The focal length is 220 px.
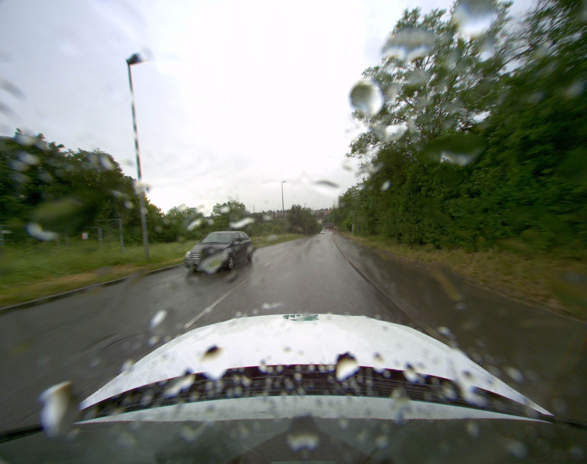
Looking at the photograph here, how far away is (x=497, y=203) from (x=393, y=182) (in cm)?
681

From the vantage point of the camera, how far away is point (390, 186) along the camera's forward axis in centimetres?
1273

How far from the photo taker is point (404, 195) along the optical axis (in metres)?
10.7

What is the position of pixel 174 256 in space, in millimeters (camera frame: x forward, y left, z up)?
(11489, 6441, -1333)

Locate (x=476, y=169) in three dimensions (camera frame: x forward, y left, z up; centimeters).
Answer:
(661, -537, 181)

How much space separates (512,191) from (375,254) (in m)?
7.54

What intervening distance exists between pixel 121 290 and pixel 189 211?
57684mm

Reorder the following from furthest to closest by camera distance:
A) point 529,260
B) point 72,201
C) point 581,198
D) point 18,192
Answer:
point 72,201 → point 18,192 → point 529,260 → point 581,198

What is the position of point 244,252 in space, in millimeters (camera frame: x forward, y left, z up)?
(10527, 2571, -1044)

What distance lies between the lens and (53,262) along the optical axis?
264 inches

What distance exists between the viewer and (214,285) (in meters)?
8.87

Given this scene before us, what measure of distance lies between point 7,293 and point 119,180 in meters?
21.4

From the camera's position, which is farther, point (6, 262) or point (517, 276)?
point (6, 262)

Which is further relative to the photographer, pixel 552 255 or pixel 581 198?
pixel 552 255

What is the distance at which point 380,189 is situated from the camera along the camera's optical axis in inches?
624

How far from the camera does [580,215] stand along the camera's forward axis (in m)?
4.11

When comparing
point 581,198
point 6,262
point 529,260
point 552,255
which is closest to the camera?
point 581,198

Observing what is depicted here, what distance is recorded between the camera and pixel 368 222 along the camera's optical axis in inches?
933

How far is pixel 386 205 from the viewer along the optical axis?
14.7 meters

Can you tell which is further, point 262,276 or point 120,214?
point 120,214

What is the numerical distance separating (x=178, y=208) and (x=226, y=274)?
2685 inches

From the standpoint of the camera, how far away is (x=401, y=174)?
11588mm

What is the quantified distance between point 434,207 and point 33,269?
1285 centimetres
